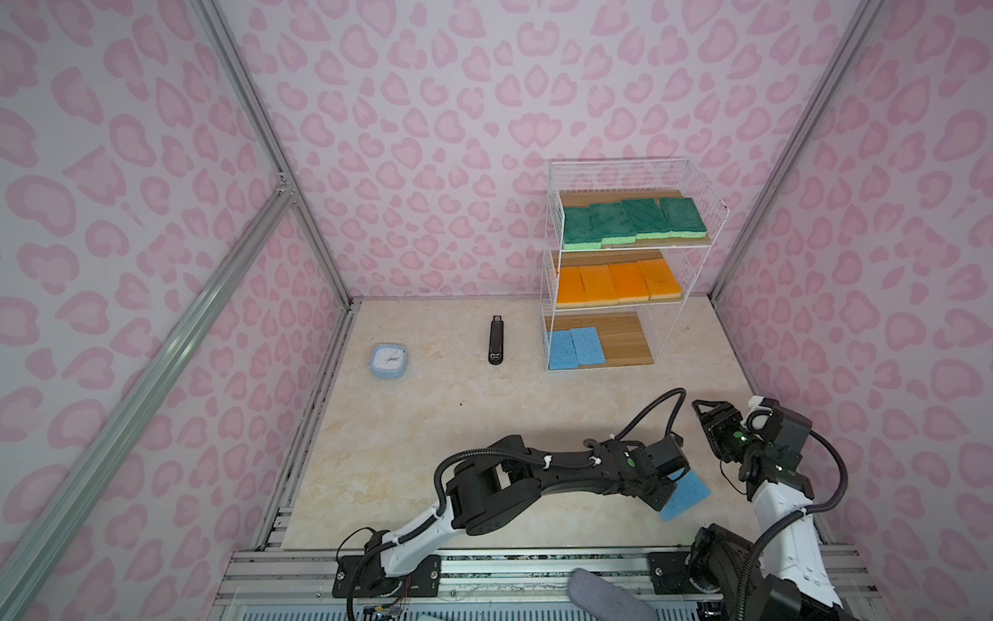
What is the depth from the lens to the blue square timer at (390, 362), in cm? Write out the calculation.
Edge pixels: (370, 362), (409, 362)
Physical size: about 10.5 cm
Apparent size = 409 - 370 = 39 px
Focal length: about 390 px
Depth = focal length * physical size / apparent size = 390 * 10.5 / 39 = 105.0 cm
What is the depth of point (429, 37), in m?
0.759
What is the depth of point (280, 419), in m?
0.942
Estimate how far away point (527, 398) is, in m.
1.001
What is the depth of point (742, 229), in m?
1.076
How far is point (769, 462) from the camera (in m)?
0.602
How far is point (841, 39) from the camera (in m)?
0.749
